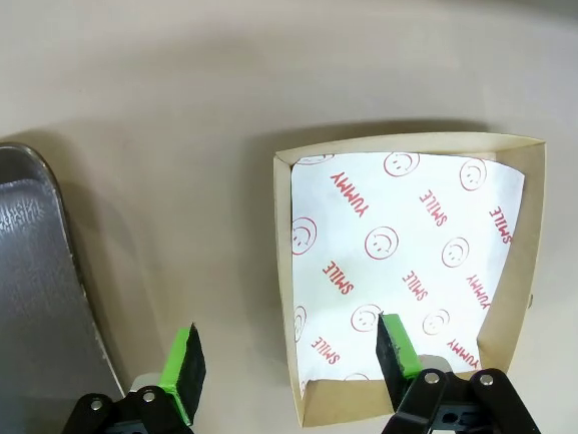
[INFO] distance from camera to point column 449, row 119: 165 millimeters
[INFO] point column 67, row 366 depth value: 179 millimeters
[INFO] point column 43, row 21 camera depth: 132 millimeters
